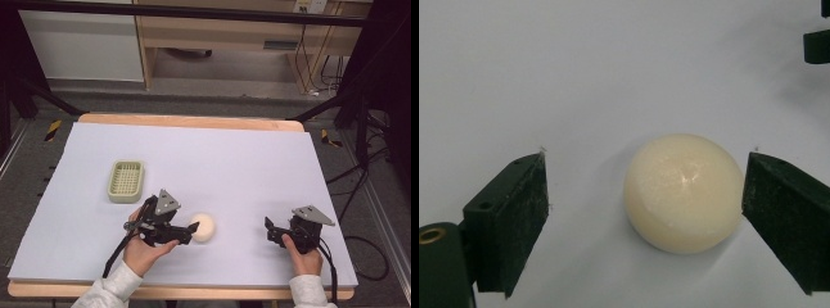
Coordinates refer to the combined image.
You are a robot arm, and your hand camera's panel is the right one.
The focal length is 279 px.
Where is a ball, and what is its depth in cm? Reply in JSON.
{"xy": [683, 191], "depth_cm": 14.1}
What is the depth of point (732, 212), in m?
0.14
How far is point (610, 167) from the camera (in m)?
0.19
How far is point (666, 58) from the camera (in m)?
0.26
